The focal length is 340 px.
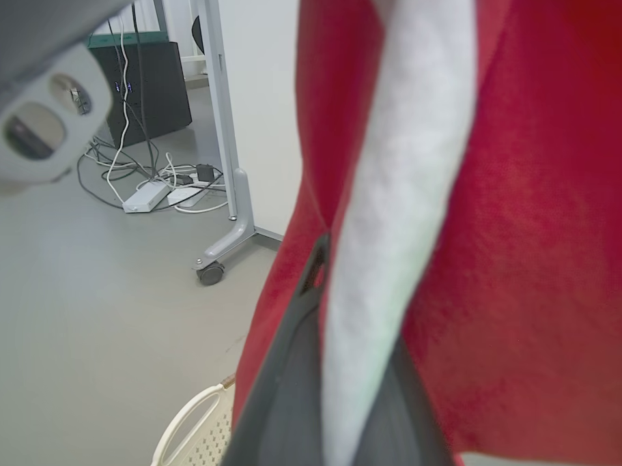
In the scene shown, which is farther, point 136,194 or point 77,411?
point 136,194

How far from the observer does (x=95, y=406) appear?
0.610 metres

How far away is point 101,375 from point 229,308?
0.265 m

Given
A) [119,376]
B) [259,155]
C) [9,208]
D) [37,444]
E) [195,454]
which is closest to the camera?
[195,454]

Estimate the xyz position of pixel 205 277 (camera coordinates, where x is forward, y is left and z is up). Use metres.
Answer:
(0.853, 0.260, -0.109)

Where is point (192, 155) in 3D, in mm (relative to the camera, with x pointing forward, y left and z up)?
(1655, 566, 373)

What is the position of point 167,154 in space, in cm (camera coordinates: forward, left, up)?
(166.5, 68.9, 38.0)

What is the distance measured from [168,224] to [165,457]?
838mm

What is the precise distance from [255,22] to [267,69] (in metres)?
0.087

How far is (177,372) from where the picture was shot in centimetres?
66.1

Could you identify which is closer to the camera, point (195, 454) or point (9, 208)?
point (195, 454)

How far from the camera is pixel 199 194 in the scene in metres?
1.282

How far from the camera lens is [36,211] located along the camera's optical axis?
1222mm

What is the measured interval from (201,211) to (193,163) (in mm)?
481

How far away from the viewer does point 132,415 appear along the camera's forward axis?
59.4cm

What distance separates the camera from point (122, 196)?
1297 mm

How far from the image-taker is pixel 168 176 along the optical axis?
4.535 feet

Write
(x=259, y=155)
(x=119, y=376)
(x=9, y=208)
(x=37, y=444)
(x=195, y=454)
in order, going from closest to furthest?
(x=195, y=454) → (x=37, y=444) → (x=119, y=376) → (x=259, y=155) → (x=9, y=208)

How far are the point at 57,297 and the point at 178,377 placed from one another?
434mm

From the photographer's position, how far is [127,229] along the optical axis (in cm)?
110.7

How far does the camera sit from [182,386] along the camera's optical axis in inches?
25.01

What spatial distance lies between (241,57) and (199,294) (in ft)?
1.806

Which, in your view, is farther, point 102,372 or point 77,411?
point 102,372
